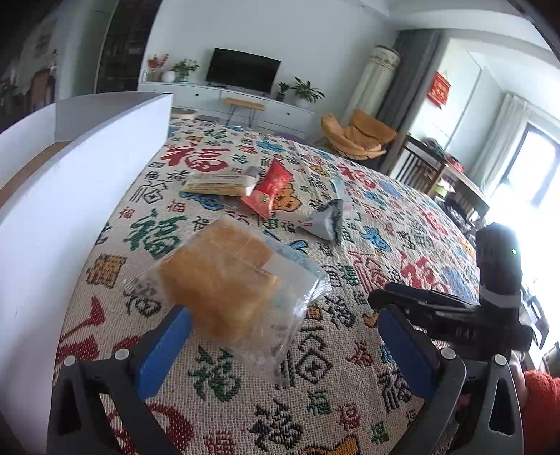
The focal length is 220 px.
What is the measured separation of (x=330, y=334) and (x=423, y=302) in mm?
85

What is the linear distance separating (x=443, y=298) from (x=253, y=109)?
2782 mm

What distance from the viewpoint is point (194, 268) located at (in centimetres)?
12.6

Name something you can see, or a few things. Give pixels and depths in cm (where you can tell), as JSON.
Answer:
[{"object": "long yellow packet", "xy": [220, 185], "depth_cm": 25.7}, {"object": "red packet", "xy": [270, 192], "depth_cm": 28.2}, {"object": "small grey packet", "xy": [325, 222], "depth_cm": 26.0}, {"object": "bagged bread", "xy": [224, 283], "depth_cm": 12.3}, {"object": "white box", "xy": [66, 197]}, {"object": "patterned tablecloth", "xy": [352, 408], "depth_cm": 12.0}]

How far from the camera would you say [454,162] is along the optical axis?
2111 millimetres

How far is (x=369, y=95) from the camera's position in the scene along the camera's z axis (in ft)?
7.36

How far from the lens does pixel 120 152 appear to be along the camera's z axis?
185 mm

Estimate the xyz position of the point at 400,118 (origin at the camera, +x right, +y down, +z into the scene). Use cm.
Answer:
(141.1, -131.9, 209.6)

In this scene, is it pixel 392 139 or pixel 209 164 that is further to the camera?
pixel 392 139

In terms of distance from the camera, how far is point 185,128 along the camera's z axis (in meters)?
0.46

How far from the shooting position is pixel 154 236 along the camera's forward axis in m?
0.20

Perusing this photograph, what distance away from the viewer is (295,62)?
2.25 metres

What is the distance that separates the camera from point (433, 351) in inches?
2.35

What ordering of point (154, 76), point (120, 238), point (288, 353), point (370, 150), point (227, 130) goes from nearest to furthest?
point (288, 353) → point (120, 238) → point (227, 130) → point (370, 150) → point (154, 76)

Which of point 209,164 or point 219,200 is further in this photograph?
point 209,164

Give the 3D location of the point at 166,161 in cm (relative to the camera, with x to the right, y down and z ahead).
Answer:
(-18.4, -11.0, 31.4)

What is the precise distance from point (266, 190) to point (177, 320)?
21.3cm

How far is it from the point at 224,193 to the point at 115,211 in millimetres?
136
